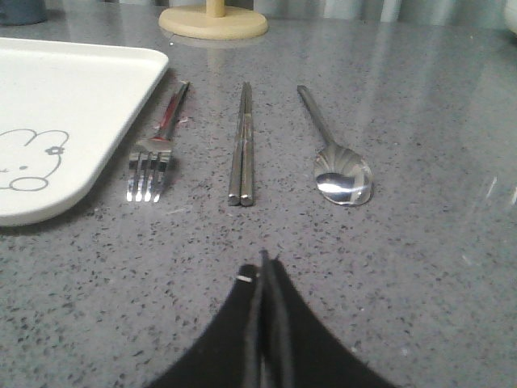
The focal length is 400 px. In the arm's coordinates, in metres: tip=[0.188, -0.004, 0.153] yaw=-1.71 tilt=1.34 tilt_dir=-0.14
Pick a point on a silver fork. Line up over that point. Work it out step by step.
Silver fork: at (156, 153)
Spot straight below the gripper: (264, 385)
Offset right in the picture ≈ -0.064 m
Offset up in the picture ≈ 0.133 m
Picture right, in the arm's axes = (cos(yaw), sin(yaw)) = (cos(-1.71), sin(-1.71)) = (-0.139, -0.990)
Picture up, in the arm's axes = (-sin(yaw), cos(yaw)) = (0.990, -0.139)
Move = offset right · picture right + offset up · picture up = -0.064 · (-0.139, -0.990) + 0.133 · (0.990, -0.139) = (0.141, 0.045) m
Target = tip + move = (0.188, -0.004) + (0.141, 0.045) = (0.329, 0.041) m
Length of the move = √(0.141² + 0.045²) = 0.148 m
Already lined up (within 0.02 m)? 0.148 ≥ 0.02, so no
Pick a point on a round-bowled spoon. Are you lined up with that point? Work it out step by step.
Round-bowled spoon: at (336, 158)
Spot straight below the gripper: (264, 385)
Offset right in the picture ≈ 0.050 m
Offset up in the picture ≈ 0.147 m
Picture right, in the arm's axes = (cos(yaw), sin(yaw)) = (cos(-1.71), sin(-1.71)) = (-0.139, -0.990)
Picture up, in the arm's axes = (-sin(yaw), cos(yaw)) = (0.990, -0.139)
Move = offset right · picture right + offset up · picture up = 0.050 · (-0.139, -0.990) + 0.147 · (0.990, -0.139) = (0.139, -0.070) m
Target = tip + move = (0.188, -0.004) + (0.139, -0.070) = (0.327, -0.074) m
Length of the move = √(0.139² + (-0.070)²) = 0.156 m
Lined up (within 0.02 m)? 0.156 ≥ 0.02, so no
